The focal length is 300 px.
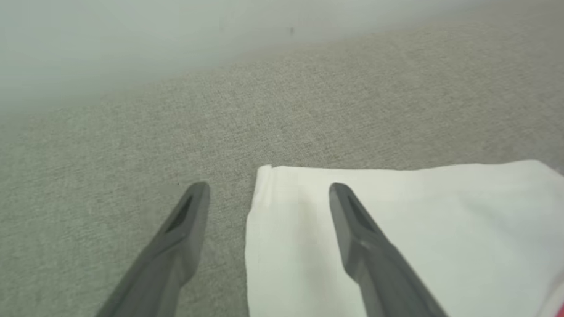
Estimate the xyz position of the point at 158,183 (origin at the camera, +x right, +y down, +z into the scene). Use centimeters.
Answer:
(-5.4, 1.1, 12.7)

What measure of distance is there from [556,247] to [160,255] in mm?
156

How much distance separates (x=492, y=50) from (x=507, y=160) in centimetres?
11.7

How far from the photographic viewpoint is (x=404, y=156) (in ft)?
0.502

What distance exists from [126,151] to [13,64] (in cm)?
25.0

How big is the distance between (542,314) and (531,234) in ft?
0.106

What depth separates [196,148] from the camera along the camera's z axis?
5.62 inches

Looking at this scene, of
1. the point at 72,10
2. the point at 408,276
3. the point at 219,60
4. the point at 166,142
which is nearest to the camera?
the point at 408,276

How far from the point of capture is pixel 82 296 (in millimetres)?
94

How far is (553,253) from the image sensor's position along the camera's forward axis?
125 millimetres

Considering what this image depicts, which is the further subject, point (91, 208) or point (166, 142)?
point (166, 142)

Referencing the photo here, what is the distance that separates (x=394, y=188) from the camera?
14.2 centimetres

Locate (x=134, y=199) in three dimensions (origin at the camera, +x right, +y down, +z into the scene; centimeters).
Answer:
(-6.2, 1.7, 12.1)

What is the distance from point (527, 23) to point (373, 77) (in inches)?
7.32

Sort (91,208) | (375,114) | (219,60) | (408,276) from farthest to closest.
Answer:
1. (219,60)
2. (375,114)
3. (91,208)
4. (408,276)

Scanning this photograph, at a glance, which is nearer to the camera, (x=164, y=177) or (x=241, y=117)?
(x=164, y=177)

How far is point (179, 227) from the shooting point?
8.2 cm

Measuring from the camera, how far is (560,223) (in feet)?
0.438

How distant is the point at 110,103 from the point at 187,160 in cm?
6.6

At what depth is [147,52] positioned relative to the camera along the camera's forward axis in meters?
0.329

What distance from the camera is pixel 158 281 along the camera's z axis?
6.7cm

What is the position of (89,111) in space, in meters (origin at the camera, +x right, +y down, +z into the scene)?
(-0.104, -0.026, 0.156)

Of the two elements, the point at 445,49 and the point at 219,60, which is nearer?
the point at 445,49
